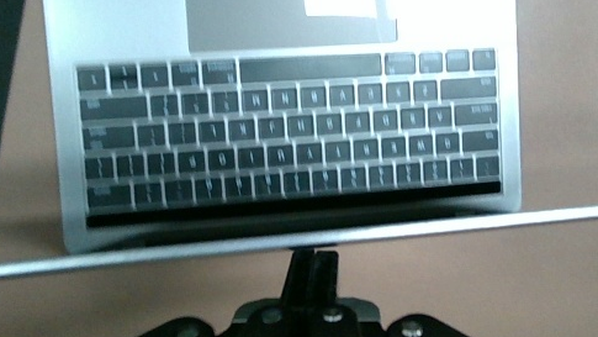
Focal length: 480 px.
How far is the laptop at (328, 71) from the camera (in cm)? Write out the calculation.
Physical size: about 30.6 cm
Edge pixels: (51, 82), (517, 64)
Size in the image = sqrt((517 - 51)^2 + (82 - 64)^2) = 466 px
Distance = focal length * physical size / size in the image = 480 * 30.6 / 466 = 31.5 cm
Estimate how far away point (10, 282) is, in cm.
29.9
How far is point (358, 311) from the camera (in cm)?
13.3
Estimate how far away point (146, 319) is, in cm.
31.2
